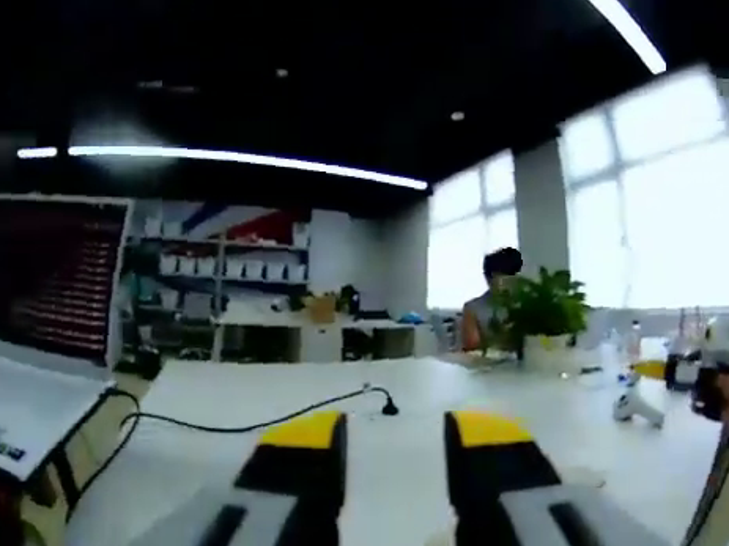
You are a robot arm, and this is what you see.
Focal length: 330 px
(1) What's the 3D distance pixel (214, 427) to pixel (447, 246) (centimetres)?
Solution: 402.5 centimetres
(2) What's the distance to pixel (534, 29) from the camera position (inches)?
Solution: 66.9 inches
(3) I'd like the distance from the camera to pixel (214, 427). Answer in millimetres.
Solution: 503 millimetres
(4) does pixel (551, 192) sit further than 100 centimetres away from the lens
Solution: yes
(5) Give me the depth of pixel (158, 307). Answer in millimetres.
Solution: 4193 millimetres
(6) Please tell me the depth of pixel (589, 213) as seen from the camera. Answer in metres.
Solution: 2.323 metres
